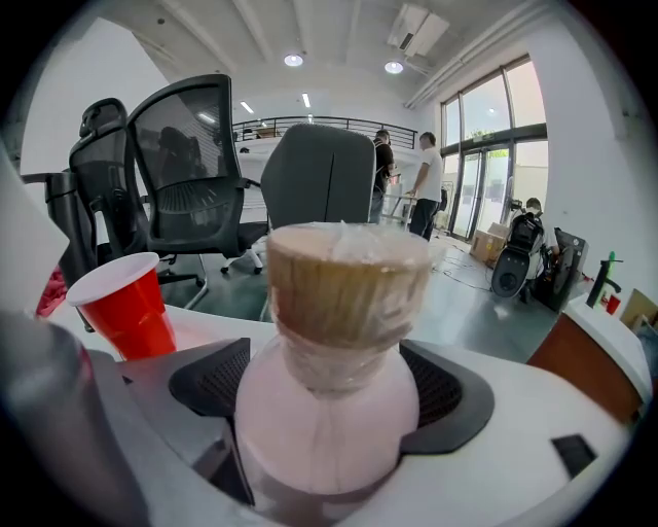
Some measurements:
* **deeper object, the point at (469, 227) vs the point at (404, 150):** point at (404, 150)
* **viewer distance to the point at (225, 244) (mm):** 483
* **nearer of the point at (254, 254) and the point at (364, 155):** point at (364, 155)
